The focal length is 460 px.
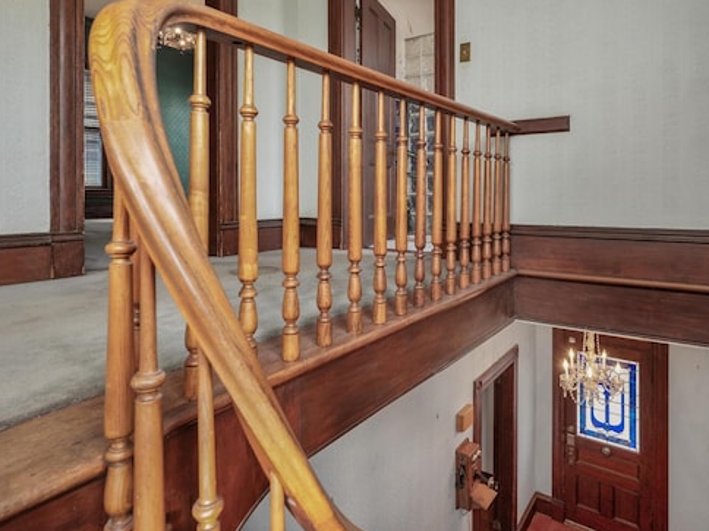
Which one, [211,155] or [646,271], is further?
[211,155]

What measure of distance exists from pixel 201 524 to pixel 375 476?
2.20 m

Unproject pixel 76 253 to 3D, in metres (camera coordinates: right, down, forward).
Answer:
(-1.36, -0.06, 2.37)

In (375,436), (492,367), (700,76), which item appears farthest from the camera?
(492,367)

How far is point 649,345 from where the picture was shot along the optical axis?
4.55m

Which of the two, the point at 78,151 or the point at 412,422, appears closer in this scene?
the point at 78,151

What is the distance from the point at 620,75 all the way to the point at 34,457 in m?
2.74

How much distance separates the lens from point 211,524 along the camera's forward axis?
696 mm

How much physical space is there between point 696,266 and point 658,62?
103 centimetres

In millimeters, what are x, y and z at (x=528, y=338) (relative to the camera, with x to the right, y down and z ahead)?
(1840, 767, 4853)

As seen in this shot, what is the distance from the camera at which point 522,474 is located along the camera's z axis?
4.89m

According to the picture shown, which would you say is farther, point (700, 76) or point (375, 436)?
point (375, 436)

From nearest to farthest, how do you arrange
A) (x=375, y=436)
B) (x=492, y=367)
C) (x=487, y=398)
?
1. (x=375, y=436)
2. (x=492, y=367)
3. (x=487, y=398)

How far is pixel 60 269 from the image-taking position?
2321 millimetres

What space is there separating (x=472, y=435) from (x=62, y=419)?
140 inches

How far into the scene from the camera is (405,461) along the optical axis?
295 cm

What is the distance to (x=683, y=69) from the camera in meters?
2.12

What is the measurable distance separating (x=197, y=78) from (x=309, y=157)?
8.89 feet

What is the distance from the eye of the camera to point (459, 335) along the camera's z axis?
1980 mm

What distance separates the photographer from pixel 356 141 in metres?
1.34

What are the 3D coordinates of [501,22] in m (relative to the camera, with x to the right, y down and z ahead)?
(0.88, -1.44, 2.64)

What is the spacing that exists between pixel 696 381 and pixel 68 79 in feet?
18.1

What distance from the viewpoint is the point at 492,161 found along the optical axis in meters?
2.57
